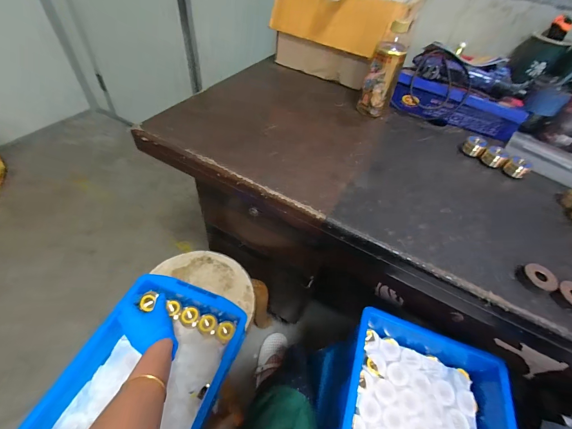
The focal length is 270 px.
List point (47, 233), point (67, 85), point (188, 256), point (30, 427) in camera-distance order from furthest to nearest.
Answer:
point (67, 85) > point (47, 233) > point (188, 256) > point (30, 427)

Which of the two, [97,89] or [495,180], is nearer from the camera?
[495,180]

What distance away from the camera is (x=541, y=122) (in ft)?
2.048

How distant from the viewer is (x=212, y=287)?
0.662 m

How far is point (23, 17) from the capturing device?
54.16 inches

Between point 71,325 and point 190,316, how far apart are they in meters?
0.747

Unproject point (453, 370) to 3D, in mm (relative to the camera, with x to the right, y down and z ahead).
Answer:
(322, 300, 519)

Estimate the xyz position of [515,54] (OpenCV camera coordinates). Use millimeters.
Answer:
(569, -396, 670)

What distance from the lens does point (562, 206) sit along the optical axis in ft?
1.543

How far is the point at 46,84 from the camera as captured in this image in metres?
1.519

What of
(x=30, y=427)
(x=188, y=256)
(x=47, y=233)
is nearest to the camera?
(x=30, y=427)

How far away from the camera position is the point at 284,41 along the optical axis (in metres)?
0.713

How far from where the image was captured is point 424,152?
1.770ft

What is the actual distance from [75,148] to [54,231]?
0.789m

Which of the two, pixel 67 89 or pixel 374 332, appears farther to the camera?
pixel 67 89

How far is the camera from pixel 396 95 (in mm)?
643

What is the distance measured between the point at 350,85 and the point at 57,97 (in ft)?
5.795

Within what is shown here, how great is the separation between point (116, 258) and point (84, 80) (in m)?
1.183

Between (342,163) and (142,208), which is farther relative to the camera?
(142,208)

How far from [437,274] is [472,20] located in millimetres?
694

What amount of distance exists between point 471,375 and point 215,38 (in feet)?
4.237

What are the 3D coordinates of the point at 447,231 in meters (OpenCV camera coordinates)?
(0.251, 0.026, 0.419)

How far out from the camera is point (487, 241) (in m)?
0.409
